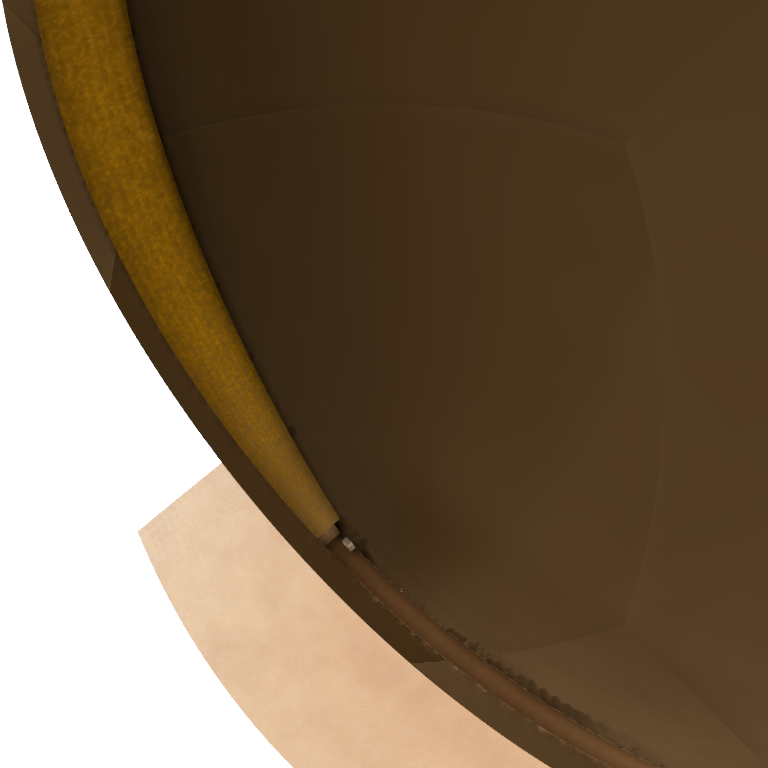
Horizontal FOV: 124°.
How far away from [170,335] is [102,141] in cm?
25.0

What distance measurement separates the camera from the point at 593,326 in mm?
89

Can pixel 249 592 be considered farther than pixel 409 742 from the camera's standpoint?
Yes

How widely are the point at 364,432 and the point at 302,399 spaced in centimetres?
12.6

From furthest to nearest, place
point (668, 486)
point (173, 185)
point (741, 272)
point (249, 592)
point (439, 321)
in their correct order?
point (249, 592) → point (173, 185) → point (439, 321) → point (668, 486) → point (741, 272)

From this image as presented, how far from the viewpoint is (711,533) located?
3.31 inches

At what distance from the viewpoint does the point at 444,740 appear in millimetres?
798

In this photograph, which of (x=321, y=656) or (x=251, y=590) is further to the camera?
(x=251, y=590)

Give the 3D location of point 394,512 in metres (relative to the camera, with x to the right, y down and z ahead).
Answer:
(0.013, 0.155, 0.410)

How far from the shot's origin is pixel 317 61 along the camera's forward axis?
91 mm

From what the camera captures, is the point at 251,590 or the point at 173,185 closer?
the point at 173,185

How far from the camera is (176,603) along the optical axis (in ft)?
3.932

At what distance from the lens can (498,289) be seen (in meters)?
0.109

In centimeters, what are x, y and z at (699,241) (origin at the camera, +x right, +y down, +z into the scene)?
(7.0, -3.1, 5.2)

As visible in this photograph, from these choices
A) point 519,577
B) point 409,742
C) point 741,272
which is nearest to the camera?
point 741,272

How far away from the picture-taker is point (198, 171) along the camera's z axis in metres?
0.232

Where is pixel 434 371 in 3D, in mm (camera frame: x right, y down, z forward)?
(24, -6, 166)

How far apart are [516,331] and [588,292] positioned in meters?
0.032

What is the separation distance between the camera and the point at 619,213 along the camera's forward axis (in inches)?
2.53

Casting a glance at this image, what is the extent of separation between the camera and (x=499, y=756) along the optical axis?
717mm

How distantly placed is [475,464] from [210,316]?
383 millimetres

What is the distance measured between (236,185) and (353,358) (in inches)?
5.64

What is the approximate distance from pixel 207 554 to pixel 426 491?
5.054 ft
